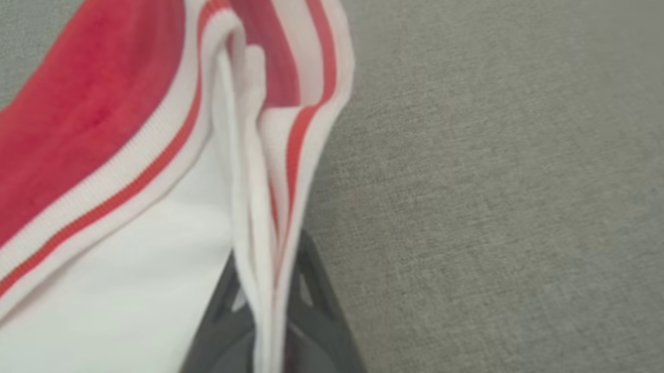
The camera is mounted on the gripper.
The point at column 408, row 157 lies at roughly 16.8 cm from the camera.
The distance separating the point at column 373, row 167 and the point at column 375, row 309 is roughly 4.8 cm.
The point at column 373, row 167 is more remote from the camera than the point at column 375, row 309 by 2.6 cm.
